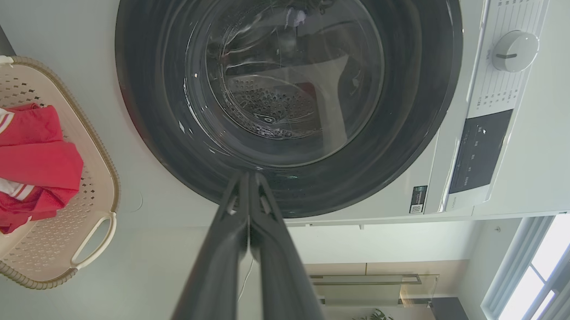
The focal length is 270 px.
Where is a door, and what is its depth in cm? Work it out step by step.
Pixel: (148, 81)
Opposite edges: (119, 80), (456, 80)
Span in the image = 456 - 119 = 337 px
True span ~ 44.1 cm
Distance from the camera = focal length * true span / span in the image = 270 * 44.1 / 337 = 35.3 cm
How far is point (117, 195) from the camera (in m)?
0.450
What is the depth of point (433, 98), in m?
0.329
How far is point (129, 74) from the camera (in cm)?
37.2
